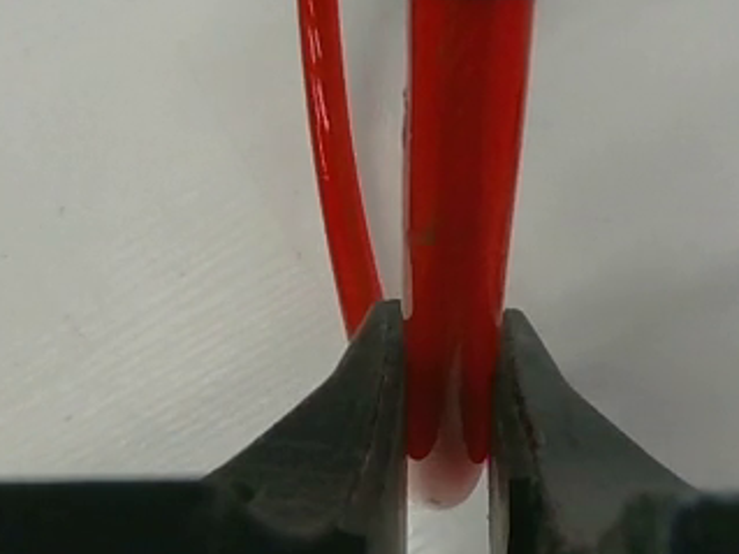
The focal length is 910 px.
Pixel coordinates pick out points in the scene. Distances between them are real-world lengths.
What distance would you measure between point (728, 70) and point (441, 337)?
0.217 m

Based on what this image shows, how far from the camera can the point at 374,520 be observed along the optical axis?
0.255ft

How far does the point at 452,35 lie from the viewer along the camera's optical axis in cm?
8.4

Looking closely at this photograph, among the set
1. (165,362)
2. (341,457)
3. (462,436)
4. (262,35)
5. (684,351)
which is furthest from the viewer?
(262,35)

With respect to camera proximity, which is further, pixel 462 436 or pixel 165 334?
pixel 165 334

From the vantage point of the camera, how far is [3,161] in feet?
1.018

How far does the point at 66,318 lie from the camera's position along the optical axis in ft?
0.963

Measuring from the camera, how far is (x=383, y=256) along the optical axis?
28.5 cm

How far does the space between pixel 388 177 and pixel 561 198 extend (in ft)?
0.183

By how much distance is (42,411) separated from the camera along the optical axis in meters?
0.287

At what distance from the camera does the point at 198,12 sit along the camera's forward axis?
0.314 metres

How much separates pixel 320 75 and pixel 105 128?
0.252ft

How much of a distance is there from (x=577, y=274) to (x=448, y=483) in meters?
0.161

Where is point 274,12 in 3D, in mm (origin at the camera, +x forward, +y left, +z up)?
(310, 32, 91)

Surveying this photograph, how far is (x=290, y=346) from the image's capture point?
0.281 meters

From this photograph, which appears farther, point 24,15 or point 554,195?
point 24,15

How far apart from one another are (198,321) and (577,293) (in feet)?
0.383

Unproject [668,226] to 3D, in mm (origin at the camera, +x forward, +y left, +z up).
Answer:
(274, -93, 16)

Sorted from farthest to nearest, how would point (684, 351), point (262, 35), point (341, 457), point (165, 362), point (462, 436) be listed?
point (262, 35) → point (165, 362) → point (684, 351) → point (462, 436) → point (341, 457)

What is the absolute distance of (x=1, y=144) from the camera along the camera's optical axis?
1.023ft

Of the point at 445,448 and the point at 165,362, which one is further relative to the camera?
the point at 165,362

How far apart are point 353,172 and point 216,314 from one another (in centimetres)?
6.1

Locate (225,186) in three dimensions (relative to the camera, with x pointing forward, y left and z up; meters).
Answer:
(0.297, 0.046, 0.029)
